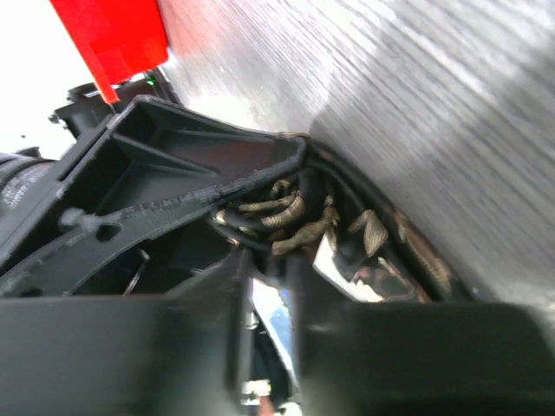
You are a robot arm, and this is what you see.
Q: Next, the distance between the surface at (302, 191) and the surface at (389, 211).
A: 1.3 inches
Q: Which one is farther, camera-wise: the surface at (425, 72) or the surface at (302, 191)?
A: the surface at (302, 191)
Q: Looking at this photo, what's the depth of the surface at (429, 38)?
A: 3.0 inches
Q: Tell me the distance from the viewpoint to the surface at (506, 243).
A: 3.3 inches
